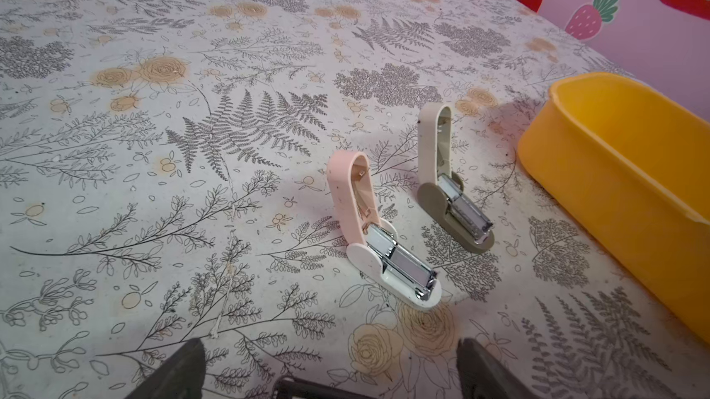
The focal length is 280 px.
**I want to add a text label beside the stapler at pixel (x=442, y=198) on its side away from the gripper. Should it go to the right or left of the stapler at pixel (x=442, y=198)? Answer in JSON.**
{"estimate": "right"}

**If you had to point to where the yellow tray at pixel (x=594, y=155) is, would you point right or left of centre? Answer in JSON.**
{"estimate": "right"}

